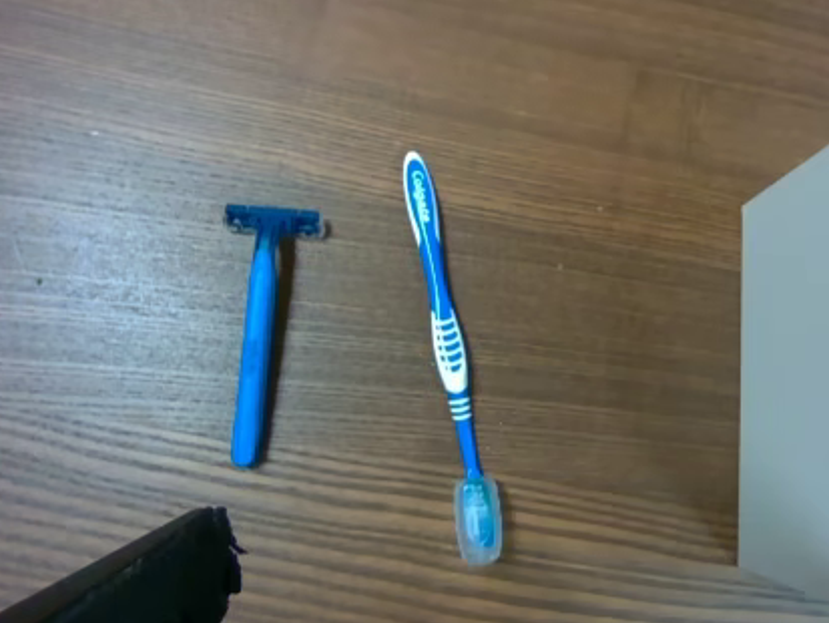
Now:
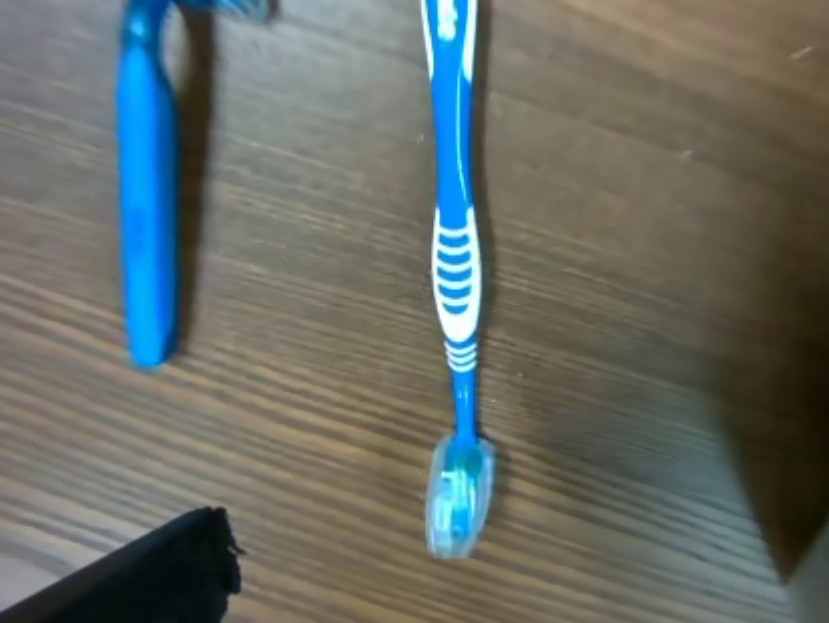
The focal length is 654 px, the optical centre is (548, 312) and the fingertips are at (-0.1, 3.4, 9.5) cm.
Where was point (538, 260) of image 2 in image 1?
[496, 342]
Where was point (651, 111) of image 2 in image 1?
[536, 248]
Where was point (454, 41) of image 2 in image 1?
[428, 222]
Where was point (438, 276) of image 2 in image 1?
[439, 350]
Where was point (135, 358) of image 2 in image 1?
[235, 466]
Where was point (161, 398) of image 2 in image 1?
[244, 506]
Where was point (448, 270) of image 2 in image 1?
[444, 345]
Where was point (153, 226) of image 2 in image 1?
[260, 352]
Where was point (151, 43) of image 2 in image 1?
[270, 248]
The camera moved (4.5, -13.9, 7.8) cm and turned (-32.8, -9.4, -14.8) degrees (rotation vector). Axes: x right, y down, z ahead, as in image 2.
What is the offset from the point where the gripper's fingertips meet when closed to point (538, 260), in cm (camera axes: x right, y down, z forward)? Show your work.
Match in image 1: (496, 342)
Lens distortion: small
With the camera's turn undone = (496, 342) rotated by (32.8, 9.4, 14.8) degrees = (654, -67)
Shift in y = -67 - 260 = -327 px
Pixels from centre = -67 - 312 = -379 px
Depth = (focal length * move down - pixels from centre * move ahead) / shift = (654 * (-13.9) - (-379) * 7.8) / (-327) = (-9090.6 - (-2956.2)) / (-327) = -6134.4 / (-327) = 18.8 cm
Right of the camera = (x - centre x) * depth / focal length = (538 - 548) * 18.8 / 654 = -0.3 cm
Down from the camera = (y - centre y) * depth / focal length = (260 - 312) * 18.8 / 654 = -1.5 cm
From the fingertips = (right, down, depth) - fingertips = (-0.3, -1.5, 18.8) - (-0.1, 3.4, 9.5) = (-0.2, -4.9, 9.3) cm
Is that point where the fingertips would close? no
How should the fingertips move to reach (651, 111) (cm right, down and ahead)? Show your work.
Match in image 1: (536, 248)
Lens distortion: small
With the camera's turn undone = (536, 248) rotated by (32.8, 9.4, 14.8) degrees = (738, -191)
Shift in y = -191 - 111 = -302 px
Pixels from centre = -191 - 312 = -503 px
Depth = (focal length * move down - pixels from centre * move ahead) / shift = (654 * (-13.9) - (-503) * 7.8) / (-302) = (-9090.6 - (-3923.4)) / (-302) = -5167.2 / (-302) = 17.1 cm
Right of the camera = (x - centre x) * depth / focal length = (651 - 548) * 17.1 / 654 = 2.7 cm
Down from the camera = (y - centre y) * depth / focal length = (111 - 312) * 17.1 / 654 = -5.3 cm
From the fingertips = (right, down, depth) - fingertips = (2.7, -5.3, 17.1) - (-0.1, 3.4, 9.5) = (2.8, -8.7, 7.6) cm
Is that point where the fingertips would close? no
